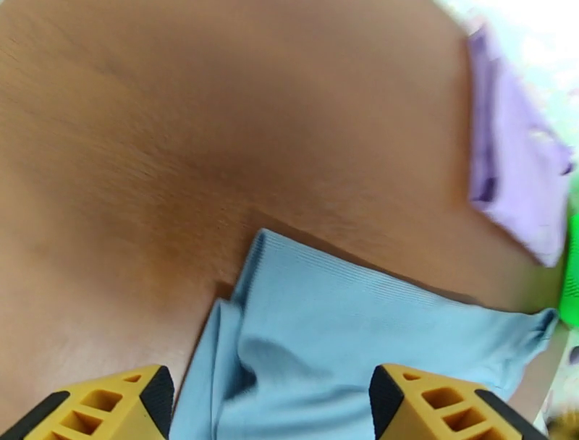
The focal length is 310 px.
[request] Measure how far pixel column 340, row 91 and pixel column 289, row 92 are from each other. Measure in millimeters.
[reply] It's about 34 mm.
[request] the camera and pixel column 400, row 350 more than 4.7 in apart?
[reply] yes
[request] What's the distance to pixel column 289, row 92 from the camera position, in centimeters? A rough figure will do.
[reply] Looks like 16 cm.
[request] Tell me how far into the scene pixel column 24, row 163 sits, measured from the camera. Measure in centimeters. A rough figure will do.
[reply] The camera is 11 cm from pixel column 24, row 163.
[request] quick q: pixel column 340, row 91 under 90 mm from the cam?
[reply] no
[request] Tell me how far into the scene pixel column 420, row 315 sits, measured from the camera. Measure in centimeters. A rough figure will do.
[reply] Somewhere near 19 cm.
